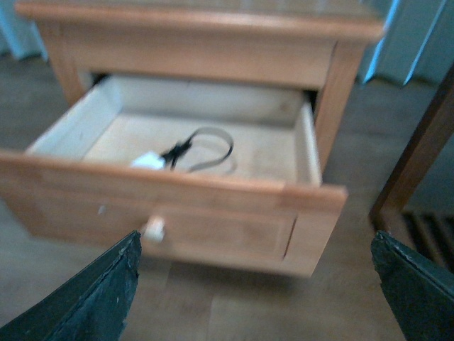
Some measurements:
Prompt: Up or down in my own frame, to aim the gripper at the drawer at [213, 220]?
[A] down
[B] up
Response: A

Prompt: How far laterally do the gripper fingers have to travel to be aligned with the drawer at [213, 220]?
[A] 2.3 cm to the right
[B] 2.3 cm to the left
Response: B

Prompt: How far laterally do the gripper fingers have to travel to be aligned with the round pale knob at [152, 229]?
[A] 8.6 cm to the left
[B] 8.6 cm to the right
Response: A

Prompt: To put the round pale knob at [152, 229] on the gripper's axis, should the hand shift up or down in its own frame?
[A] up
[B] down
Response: B

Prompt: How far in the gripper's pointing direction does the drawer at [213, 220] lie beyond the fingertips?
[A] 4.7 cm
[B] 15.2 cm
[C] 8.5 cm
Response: B

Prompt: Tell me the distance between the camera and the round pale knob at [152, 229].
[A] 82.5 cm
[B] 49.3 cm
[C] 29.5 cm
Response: C

